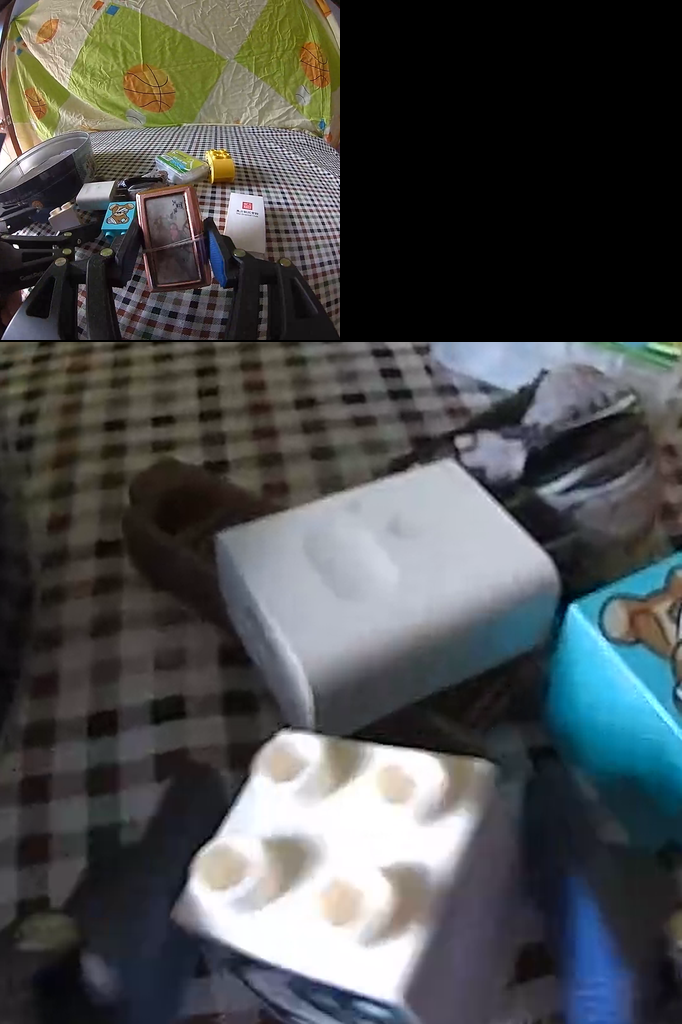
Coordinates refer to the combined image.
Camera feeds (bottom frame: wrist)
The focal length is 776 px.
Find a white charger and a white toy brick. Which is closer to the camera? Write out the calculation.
White charger: at (381, 597), depth ≈ 11.9 cm
White toy brick: at (356, 901), depth ≈ 8.1 cm
Compare the depths: 8.1 < 11.9
Closer: white toy brick
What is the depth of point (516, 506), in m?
0.148
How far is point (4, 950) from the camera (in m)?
0.070
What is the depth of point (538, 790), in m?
0.107
